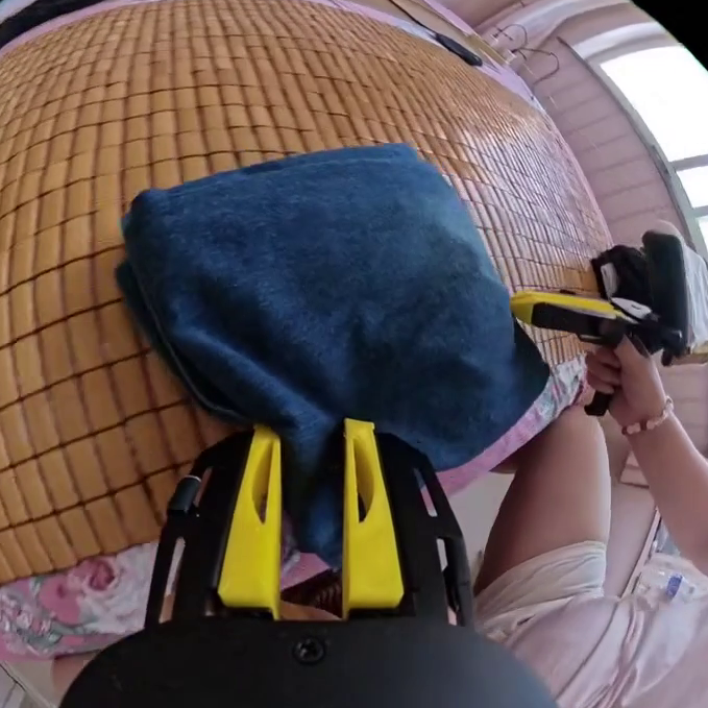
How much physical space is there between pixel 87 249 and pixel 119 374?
4.32 inches

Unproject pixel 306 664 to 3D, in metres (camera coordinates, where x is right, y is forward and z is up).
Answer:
(-0.007, 0.031, -0.054)

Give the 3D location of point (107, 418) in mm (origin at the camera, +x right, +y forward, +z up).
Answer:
(-162, 147, -34)

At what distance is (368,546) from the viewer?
0.065 m

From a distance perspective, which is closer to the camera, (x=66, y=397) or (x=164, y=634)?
(x=164, y=634)

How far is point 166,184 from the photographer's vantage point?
0.212 m

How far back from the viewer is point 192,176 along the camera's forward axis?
8.87 inches

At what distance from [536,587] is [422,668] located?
46.7 cm

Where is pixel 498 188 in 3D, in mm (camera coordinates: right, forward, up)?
(269, 479, 316)

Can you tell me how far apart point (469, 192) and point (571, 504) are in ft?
1.772

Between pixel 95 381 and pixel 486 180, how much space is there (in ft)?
1.995

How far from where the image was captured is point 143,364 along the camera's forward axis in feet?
0.543

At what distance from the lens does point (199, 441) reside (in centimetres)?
17.4

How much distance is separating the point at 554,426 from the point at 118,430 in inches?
27.71

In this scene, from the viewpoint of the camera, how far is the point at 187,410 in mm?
174

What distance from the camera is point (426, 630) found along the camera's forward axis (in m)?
0.040

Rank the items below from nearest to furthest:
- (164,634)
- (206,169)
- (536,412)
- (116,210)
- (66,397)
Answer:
(164,634), (66,397), (116,210), (206,169), (536,412)

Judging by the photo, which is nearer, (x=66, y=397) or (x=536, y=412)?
(x=66, y=397)

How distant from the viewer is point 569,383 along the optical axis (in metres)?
0.497

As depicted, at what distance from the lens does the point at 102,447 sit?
5.56 inches

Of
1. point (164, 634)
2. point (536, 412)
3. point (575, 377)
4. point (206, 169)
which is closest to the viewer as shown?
point (164, 634)
